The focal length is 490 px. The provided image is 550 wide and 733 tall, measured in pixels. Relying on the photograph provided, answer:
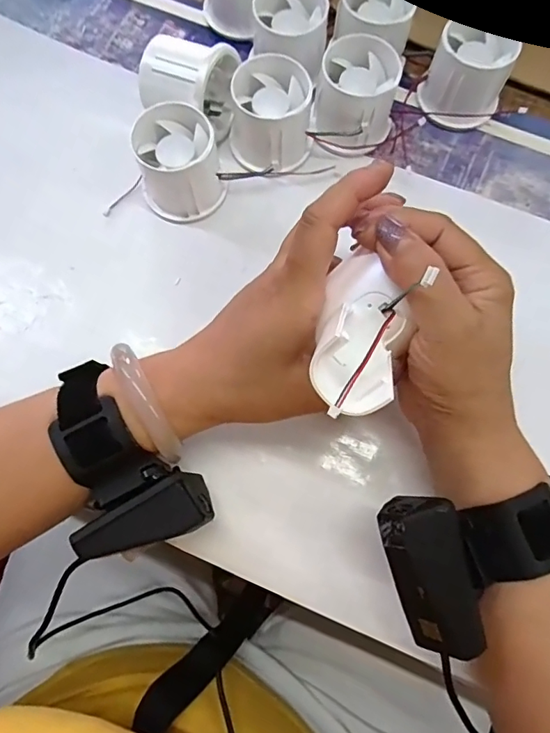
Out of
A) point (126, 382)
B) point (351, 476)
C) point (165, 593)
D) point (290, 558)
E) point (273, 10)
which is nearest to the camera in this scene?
point (126, 382)

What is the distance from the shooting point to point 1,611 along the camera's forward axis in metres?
0.441

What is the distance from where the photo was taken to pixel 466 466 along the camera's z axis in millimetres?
235

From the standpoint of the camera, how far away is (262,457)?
0.987 ft

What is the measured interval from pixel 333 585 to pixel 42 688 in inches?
9.31

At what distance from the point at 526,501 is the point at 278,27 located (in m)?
0.339

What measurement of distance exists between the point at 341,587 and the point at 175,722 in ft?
0.476

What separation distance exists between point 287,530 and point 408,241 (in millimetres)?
166

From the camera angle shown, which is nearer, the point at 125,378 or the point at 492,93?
the point at 125,378

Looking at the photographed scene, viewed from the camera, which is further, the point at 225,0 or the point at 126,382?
the point at 225,0

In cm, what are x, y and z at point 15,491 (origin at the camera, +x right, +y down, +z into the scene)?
(-12.6, 6.1, 24.0)

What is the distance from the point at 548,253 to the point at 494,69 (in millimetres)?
128

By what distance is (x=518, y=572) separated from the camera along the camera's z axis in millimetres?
223

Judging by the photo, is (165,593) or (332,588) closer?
(332,588)

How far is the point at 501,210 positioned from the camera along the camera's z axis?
336 mm

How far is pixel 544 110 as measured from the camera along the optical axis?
0.363 metres

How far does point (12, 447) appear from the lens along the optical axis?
9.67 inches

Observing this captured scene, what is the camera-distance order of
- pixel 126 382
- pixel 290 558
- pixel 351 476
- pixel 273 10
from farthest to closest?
pixel 273 10
pixel 351 476
pixel 290 558
pixel 126 382

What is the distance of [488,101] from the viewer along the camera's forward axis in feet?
1.139

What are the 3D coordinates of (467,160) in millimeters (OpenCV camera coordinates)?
(139, -148, 355)

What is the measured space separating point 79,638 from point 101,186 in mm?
351

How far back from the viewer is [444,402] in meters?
0.231

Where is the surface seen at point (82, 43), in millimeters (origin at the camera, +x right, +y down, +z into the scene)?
(-149, -250, 380)
